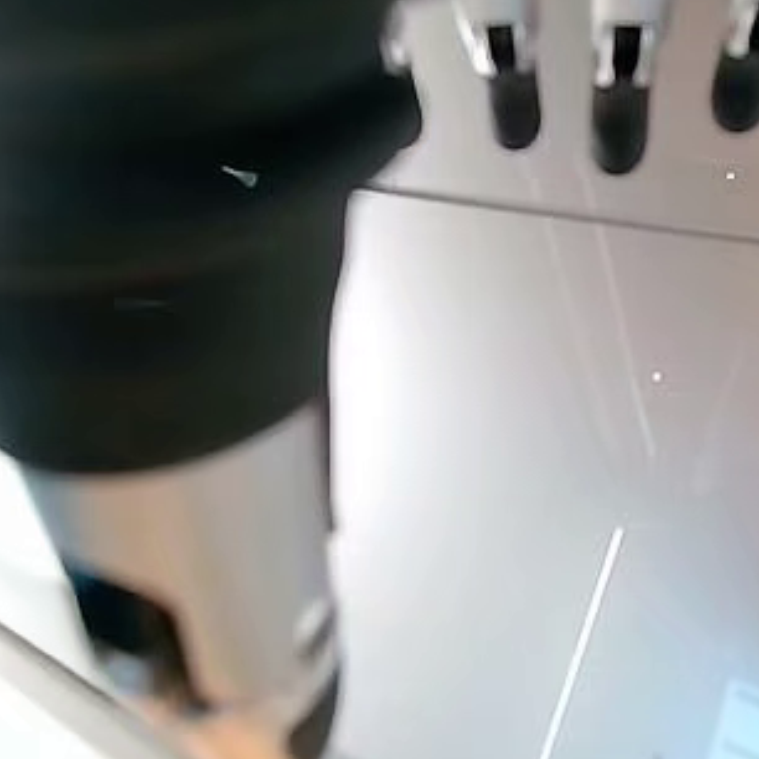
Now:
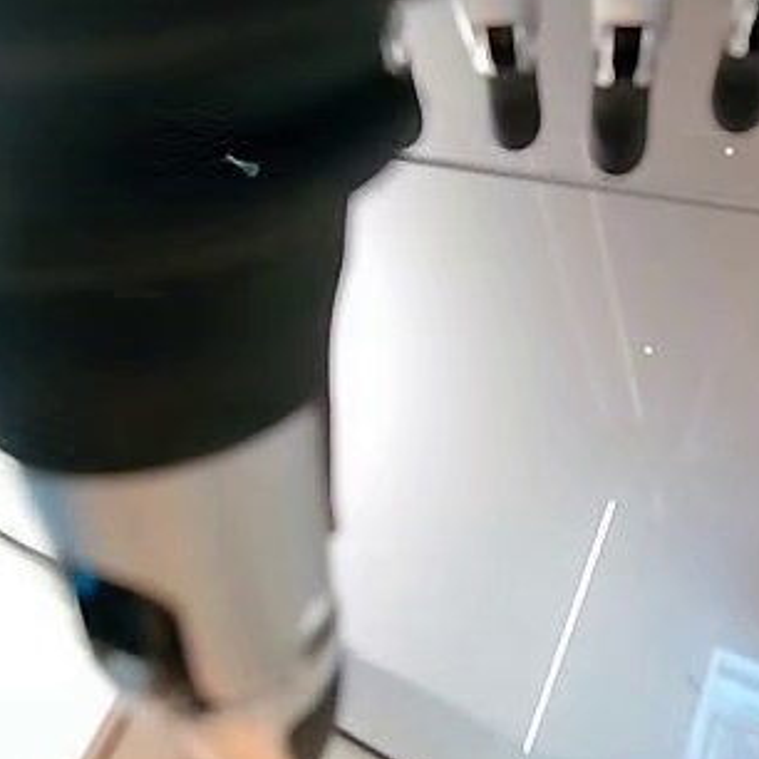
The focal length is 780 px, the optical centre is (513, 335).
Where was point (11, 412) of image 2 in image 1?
on the gripper
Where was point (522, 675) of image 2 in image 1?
[521, 721]
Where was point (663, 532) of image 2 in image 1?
[665, 569]
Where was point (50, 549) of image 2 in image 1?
on the gripper
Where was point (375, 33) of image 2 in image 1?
on the gripper
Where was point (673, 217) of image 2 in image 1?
[670, 239]
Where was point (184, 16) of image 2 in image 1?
on the gripper
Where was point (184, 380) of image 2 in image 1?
on the gripper
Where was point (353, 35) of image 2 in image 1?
on the gripper
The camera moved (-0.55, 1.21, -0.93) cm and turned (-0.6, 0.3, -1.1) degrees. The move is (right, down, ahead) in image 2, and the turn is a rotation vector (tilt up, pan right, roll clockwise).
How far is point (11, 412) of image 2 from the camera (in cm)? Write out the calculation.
In image 1: it moves with the camera, so can't triangulate
Estimated depth ≈ 6.3 cm
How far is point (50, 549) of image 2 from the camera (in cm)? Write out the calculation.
In image 1: it moves with the camera, so can't triangulate
Estimated depth ≈ 7.2 cm
